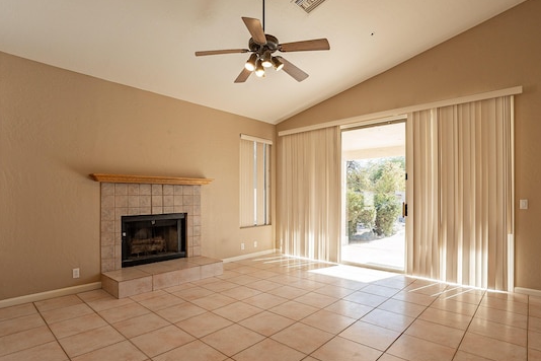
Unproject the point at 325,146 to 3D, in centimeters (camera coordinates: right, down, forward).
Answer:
(105, -64, 567)

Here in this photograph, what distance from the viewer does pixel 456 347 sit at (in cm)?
241

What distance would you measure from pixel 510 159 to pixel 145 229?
517cm

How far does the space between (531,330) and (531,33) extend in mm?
3474

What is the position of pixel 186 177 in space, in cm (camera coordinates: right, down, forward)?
(-138, -3, 489)

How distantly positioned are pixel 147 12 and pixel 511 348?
15.1 ft

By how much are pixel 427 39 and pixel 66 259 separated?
18.7 feet

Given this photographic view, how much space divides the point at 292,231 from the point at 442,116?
11.1 feet

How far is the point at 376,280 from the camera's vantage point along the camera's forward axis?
4361 millimetres

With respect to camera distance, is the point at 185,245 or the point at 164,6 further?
the point at 185,245

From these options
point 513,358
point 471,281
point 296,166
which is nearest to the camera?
point 513,358

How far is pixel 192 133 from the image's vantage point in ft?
16.9

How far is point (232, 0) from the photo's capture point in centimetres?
319

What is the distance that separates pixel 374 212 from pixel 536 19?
3.63m

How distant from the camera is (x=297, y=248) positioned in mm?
6051

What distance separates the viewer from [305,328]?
2.78m

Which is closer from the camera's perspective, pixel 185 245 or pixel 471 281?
pixel 471 281

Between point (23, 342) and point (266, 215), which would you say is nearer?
point (23, 342)

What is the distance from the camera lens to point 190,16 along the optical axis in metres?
3.32

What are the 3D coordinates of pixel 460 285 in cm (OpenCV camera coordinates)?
(264, 146, 404)

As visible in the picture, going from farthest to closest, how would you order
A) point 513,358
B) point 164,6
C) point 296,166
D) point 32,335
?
point 296,166, point 164,6, point 32,335, point 513,358

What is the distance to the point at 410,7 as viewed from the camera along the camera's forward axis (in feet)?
12.0

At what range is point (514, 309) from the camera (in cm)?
320
